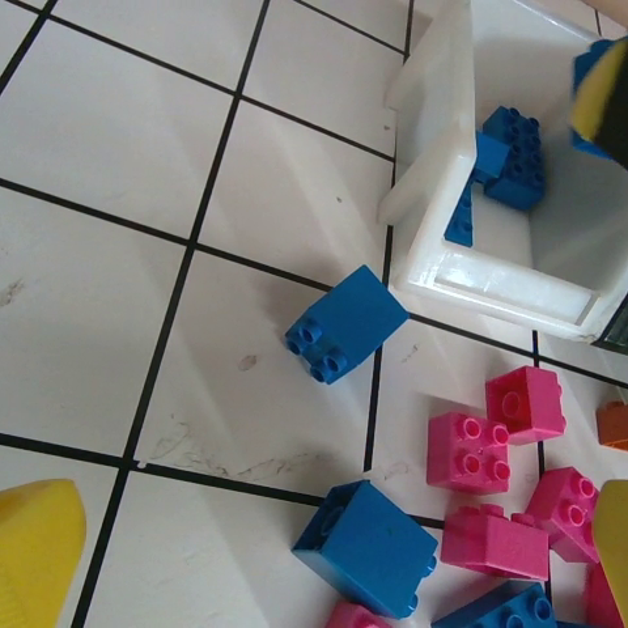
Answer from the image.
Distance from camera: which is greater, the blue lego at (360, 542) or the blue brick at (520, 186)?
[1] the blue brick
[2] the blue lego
1
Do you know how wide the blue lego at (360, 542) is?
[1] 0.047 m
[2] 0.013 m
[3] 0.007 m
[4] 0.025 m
1
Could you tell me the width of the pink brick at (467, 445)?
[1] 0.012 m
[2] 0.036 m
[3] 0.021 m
2
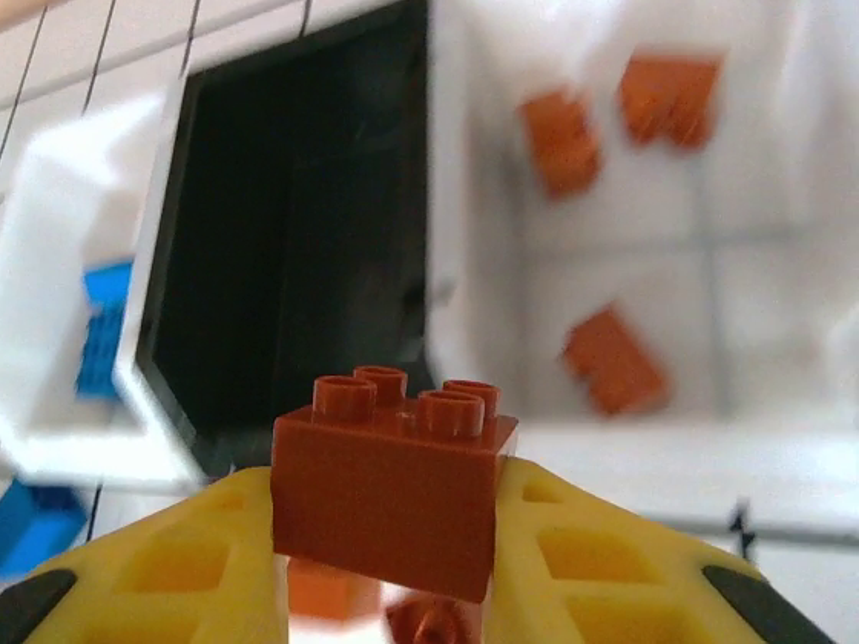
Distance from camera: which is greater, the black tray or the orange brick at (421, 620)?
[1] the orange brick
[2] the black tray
2
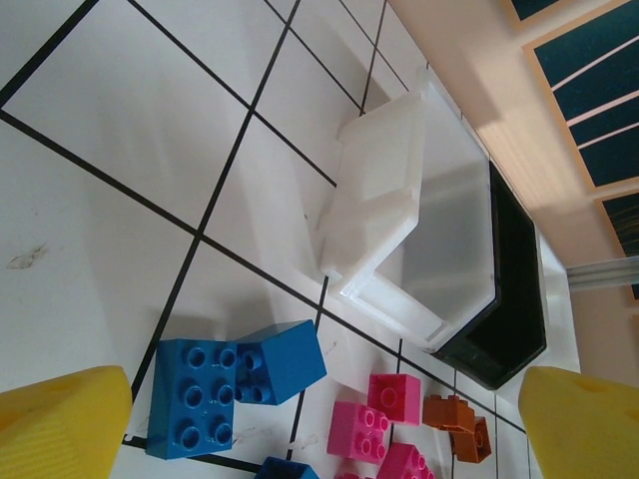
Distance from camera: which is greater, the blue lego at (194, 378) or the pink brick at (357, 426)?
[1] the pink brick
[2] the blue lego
1
